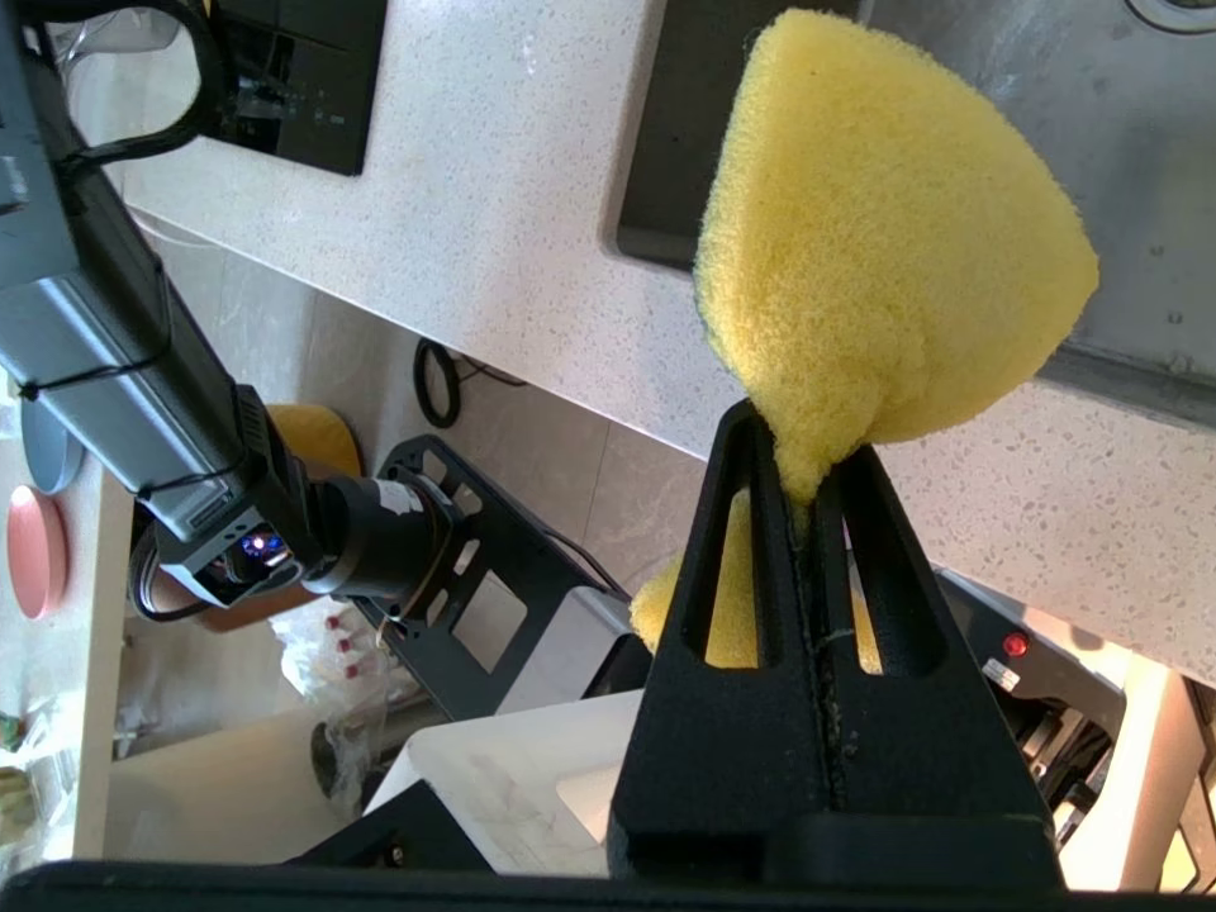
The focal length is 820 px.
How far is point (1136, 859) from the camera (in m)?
0.924
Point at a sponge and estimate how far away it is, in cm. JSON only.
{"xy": [896, 257], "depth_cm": 10.1}
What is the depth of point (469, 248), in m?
0.616
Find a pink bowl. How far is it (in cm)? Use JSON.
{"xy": [34, 540], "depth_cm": 116.3}
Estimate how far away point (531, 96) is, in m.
0.572
